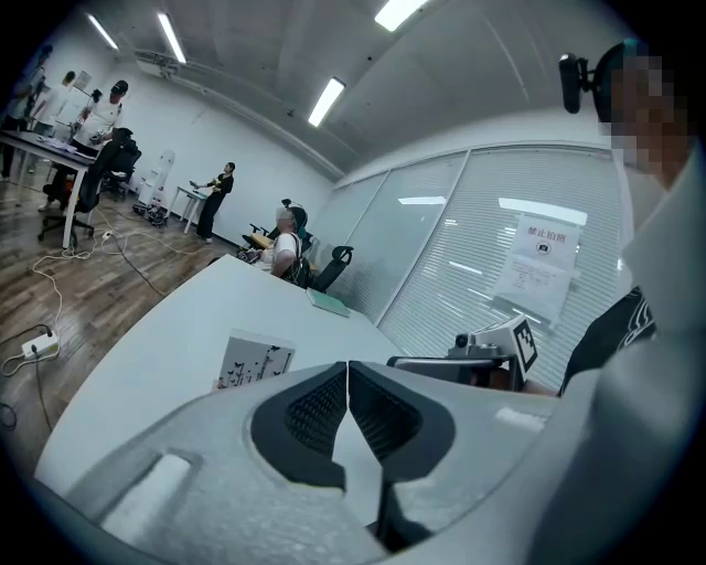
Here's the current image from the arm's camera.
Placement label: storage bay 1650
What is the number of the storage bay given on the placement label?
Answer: 1650
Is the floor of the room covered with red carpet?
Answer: No, it is not.
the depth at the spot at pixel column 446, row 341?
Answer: around 29 inches
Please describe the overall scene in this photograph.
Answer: The photograph shows an indoor workspace with white walls, ceiling lights and a wood-patterned floor, seen through a wide-angle lens. A gripper with dark jaws occupies the foreground above a white table, and a glass partition with blinds stands to the right. Several people are standing or seated around the room, with desks, office chairs and cables visible.
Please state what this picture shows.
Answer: The picture shows a gripper in front of a white table in a bright workspace where several people are present.
